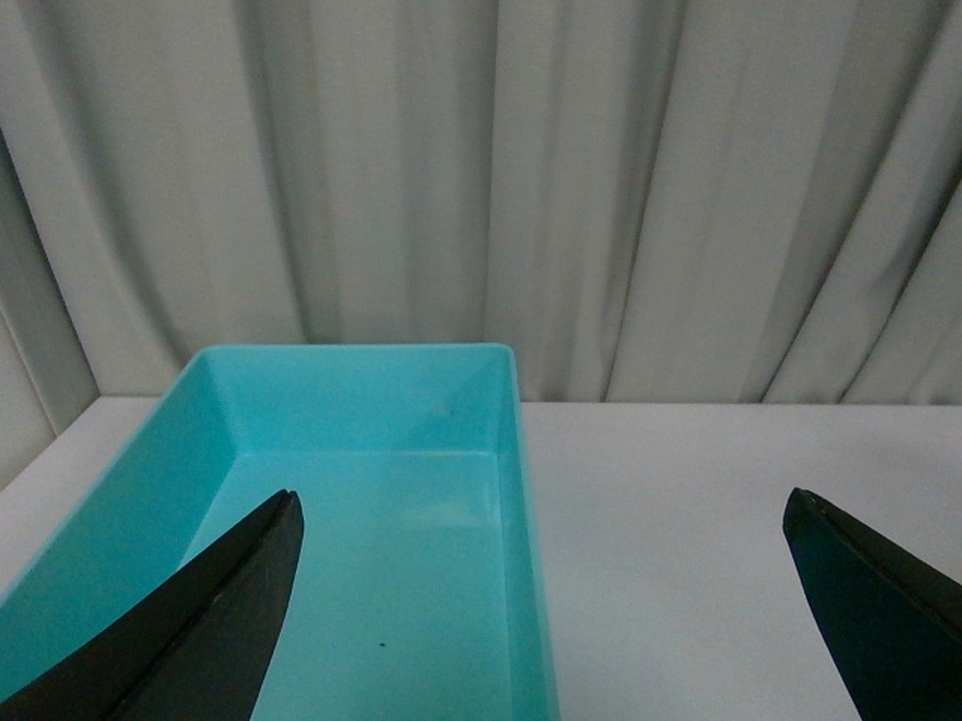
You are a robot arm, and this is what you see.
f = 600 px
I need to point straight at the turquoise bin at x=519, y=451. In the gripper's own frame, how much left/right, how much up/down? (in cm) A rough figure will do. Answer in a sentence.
It's 1 cm right and 15 cm down in the gripper's frame.

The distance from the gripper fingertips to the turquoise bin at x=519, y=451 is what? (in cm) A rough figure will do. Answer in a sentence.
The turquoise bin at x=519, y=451 sits 26 cm from the gripper's fingertips.

